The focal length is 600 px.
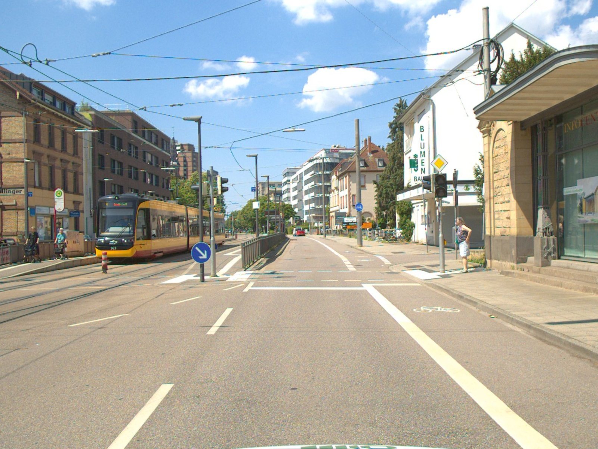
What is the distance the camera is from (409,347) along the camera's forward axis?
8103 mm

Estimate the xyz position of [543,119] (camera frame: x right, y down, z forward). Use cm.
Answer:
(631, -256, 1535)

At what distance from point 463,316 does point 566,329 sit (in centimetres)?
228

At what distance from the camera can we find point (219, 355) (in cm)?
752

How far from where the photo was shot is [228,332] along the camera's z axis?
9.29 metres

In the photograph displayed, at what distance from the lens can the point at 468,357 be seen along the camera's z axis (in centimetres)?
750

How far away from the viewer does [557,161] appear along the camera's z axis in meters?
15.4

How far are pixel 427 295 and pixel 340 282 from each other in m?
3.81

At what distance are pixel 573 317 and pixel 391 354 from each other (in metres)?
3.89

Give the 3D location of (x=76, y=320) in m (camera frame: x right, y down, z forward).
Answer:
(-4.08, 1.66, 11.18)

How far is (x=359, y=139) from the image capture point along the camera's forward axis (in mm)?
45691

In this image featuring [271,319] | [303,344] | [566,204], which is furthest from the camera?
[566,204]

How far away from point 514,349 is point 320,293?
7117 millimetres

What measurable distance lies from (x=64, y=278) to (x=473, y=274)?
14810 millimetres

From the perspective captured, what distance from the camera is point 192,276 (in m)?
20.9

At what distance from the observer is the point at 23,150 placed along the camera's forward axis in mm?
51722

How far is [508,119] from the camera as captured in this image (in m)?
16.7

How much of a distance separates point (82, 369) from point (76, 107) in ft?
200

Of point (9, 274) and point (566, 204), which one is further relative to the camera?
point (9, 274)

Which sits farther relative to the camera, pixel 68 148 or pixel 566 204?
pixel 68 148

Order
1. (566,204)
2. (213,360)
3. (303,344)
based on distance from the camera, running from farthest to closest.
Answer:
(566,204) → (303,344) → (213,360)

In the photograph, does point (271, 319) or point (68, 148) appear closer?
point (271, 319)

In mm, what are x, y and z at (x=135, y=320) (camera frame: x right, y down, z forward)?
(-2906, 1632, 10854)
